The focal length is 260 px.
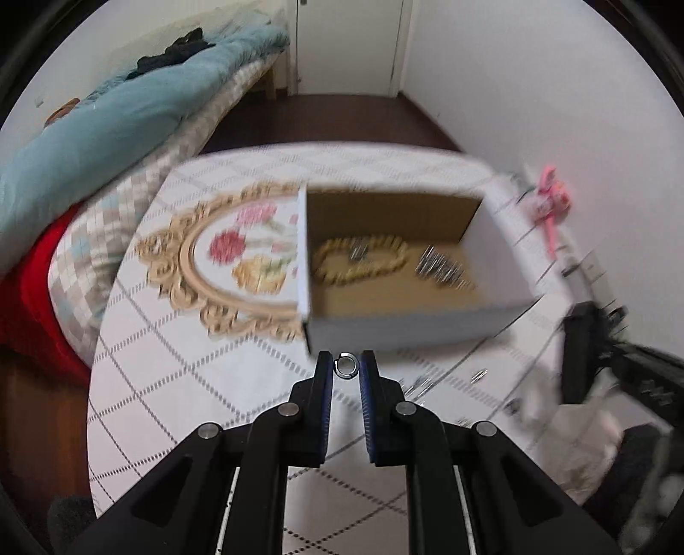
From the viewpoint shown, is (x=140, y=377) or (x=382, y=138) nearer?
(x=140, y=377)

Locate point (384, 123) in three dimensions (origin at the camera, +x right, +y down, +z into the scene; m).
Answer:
(0.267, -1.090, 1.458)

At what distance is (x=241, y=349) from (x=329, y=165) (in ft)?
0.919

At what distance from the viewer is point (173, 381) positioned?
0.179 metres

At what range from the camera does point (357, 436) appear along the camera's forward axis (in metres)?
0.173

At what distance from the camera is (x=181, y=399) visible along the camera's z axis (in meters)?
0.172

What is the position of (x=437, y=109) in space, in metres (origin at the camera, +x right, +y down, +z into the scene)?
(0.608, -1.168, 1.320)

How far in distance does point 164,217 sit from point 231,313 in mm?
191

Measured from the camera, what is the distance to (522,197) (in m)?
0.680

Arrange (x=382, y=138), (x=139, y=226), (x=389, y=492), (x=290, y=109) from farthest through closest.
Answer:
(x=290, y=109) → (x=382, y=138) → (x=139, y=226) → (x=389, y=492)

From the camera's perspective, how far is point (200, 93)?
0.411 m

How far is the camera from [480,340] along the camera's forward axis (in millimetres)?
220

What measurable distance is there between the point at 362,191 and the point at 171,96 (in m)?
0.481

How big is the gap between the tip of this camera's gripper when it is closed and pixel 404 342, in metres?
0.080

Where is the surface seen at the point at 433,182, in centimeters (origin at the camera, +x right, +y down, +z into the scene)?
(13.1, -15.7, 34.6)

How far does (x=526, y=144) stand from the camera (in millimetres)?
718

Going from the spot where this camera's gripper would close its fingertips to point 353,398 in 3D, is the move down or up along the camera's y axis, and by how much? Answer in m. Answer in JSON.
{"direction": "down", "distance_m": 0.048}

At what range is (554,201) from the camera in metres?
0.592

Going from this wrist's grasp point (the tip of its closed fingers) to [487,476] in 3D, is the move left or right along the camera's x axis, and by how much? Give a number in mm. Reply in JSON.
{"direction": "right", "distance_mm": 34}

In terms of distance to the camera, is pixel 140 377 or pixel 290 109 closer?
pixel 140 377

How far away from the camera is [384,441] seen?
63 millimetres

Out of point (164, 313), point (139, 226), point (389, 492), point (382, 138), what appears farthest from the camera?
point (382, 138)

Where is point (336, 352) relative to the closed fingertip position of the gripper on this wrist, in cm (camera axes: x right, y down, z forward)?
(-0.5, 1.4, 6.9)

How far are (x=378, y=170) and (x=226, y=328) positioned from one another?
292mm

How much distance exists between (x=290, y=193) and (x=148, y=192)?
0.265m

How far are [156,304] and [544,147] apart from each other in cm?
113.0
